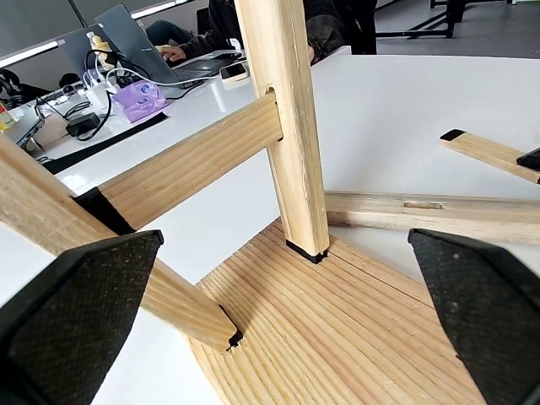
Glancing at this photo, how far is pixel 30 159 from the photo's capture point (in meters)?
0.09

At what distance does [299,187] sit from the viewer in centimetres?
17.2

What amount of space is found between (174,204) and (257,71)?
0.299 feet

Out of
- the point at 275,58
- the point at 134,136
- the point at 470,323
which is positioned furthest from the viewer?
the point at 134,136

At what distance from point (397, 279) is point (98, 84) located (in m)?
0.98

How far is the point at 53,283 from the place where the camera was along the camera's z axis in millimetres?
54

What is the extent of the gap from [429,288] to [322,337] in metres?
0.10

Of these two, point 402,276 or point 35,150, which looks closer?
point 402,276

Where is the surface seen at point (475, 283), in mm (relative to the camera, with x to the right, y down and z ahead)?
(49, 16, 64)

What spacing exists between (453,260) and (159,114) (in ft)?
2.63

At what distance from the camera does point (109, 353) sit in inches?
2.65

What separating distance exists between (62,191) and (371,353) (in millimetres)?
172

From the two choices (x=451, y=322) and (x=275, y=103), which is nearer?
(x=451, y=322)

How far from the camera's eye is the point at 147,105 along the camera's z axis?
0.70 meters

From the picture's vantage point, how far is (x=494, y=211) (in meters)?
0.19

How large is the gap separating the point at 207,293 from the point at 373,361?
127 mm

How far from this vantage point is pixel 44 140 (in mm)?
724

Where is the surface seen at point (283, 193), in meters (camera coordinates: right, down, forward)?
(0.004, -0.018, 0.188)

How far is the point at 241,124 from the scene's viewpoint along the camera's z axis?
0.14 metres

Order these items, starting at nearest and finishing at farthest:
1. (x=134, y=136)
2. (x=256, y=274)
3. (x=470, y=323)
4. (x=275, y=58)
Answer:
1. (x=470, y=323)
2. (x=275, y=58)
3. (x=256, y=274)
4. (x=134, y=136)

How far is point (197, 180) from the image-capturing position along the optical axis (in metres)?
0.14

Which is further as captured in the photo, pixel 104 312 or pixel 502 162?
pixel 502 162

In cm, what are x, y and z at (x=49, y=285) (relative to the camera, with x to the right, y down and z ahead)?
(-4.8, 1.4, 5.4)
